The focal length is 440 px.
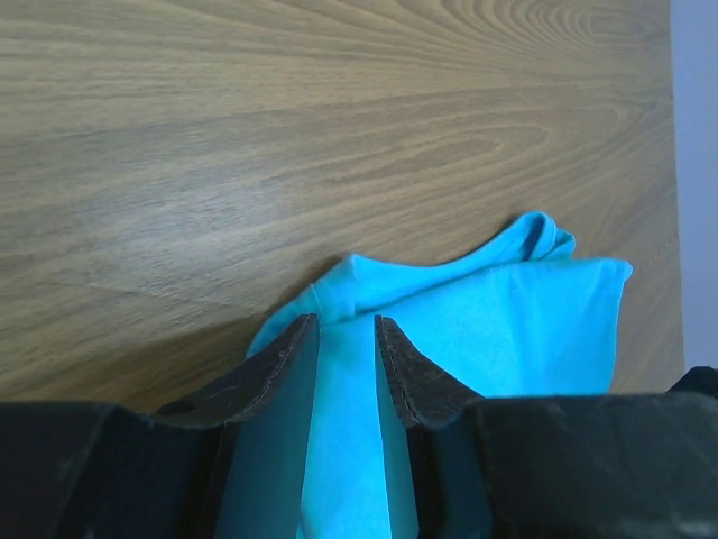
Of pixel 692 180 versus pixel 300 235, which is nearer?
pixel 300 235

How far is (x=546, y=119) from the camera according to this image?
0.991ft

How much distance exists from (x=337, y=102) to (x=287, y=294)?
0.080 m

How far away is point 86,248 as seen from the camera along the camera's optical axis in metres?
0.119

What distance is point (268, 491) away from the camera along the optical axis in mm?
77

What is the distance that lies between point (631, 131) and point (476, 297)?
32.1cm

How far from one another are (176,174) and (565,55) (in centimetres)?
30.8

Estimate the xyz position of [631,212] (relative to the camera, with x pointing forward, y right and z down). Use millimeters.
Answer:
(432, 267, -62)

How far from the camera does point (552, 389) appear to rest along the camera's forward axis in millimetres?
271

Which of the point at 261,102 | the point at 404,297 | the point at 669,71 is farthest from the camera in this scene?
the point at 669,71

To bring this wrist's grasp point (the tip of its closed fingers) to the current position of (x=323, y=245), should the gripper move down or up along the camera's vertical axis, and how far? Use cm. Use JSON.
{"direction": "up", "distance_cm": 2.8}

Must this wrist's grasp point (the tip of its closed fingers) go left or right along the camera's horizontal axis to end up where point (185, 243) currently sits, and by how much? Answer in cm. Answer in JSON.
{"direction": "left", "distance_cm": 4.9}

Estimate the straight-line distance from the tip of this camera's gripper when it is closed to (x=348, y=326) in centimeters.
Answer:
2.8

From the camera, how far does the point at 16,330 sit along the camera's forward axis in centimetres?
10.9

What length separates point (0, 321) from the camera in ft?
0.351

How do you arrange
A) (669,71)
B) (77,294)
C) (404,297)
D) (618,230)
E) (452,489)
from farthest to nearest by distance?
(669,71) > (618,230) > (404,297) > (77,294) > (452,489)

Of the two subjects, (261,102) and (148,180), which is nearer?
(148,180)

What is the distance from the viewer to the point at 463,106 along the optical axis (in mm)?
235

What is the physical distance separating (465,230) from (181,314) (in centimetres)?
15.6

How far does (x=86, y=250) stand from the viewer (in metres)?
0.119

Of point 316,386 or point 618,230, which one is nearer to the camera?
point 316,386

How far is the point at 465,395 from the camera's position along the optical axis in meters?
0.080

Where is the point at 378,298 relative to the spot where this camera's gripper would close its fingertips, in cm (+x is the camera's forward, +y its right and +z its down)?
(4.2, 1.3, -0.7)

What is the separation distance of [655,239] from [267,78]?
50.0 centimetres

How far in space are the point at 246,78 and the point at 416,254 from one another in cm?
10.8

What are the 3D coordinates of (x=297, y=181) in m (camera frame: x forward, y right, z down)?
(0.164, -0.024, -0.035)

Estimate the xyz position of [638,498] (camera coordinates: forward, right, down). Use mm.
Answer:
(30, 19, 15)
